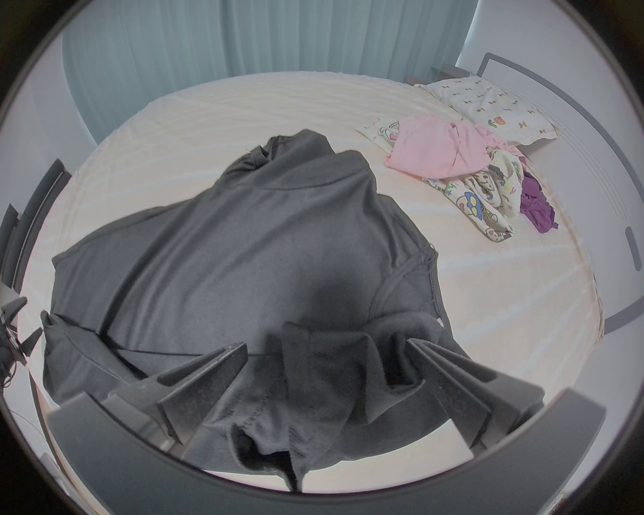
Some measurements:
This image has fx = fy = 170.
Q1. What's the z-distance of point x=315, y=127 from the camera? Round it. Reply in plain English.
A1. The range from the camera to point x=315, y=127 is 27 cm.

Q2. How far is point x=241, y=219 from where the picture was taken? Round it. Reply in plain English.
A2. The z-distance from the camera to point x=241, y=219 is 16 cm.

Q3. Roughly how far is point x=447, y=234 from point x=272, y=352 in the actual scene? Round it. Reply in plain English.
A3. The straight-line distance between point x=447, y=234 and point x=272, y=352 is 22 cm.

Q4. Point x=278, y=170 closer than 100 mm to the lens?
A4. no

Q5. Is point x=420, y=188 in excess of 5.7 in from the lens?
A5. yes

